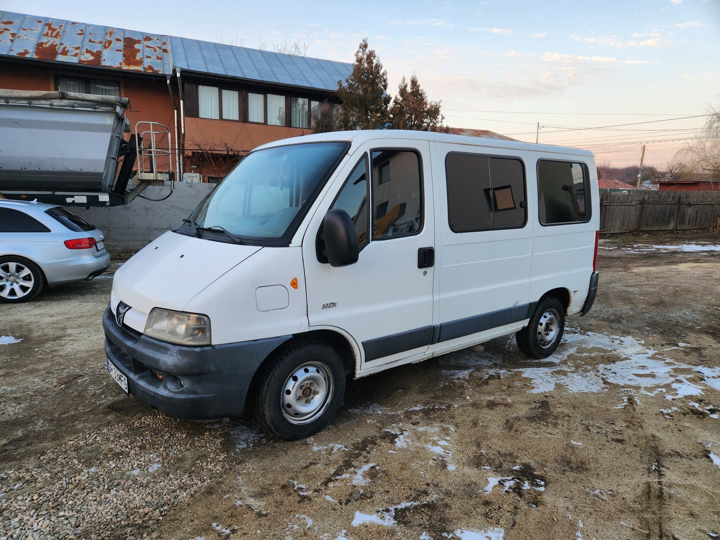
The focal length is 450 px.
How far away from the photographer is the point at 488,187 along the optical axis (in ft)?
13.3

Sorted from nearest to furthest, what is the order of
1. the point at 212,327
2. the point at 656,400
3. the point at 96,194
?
the point at 212,327 < the point at 656,400 < the point at 96,194

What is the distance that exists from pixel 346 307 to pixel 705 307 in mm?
7064

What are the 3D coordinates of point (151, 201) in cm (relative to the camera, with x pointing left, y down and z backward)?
(566, -185, -1227)

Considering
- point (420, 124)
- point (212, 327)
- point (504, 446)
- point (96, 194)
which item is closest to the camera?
point (212, 327)

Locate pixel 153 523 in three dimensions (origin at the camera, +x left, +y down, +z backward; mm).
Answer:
(1114, 1371, -2443)

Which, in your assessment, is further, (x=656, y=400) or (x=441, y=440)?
(x=656, y=400)

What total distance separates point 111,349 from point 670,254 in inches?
605

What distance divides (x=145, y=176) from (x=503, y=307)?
9.16 m

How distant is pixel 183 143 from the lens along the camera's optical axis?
1733cm

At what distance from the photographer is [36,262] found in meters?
6.93

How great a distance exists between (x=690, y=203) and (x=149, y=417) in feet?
76.4

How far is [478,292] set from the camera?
4.06 m

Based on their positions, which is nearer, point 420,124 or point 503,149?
point 503,149

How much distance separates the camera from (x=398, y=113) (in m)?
14.9

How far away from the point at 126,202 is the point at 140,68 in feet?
30.5

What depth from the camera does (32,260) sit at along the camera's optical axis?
22.7 ft

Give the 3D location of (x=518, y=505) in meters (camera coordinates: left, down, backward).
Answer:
(-0.92, 1.37, -2.63)

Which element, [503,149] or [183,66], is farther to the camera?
[183,66]

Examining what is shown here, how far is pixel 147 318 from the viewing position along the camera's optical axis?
293 centimetres

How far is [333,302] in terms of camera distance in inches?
124

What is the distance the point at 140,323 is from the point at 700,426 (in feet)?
14.0

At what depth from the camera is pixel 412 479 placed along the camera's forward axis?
2.84 metres
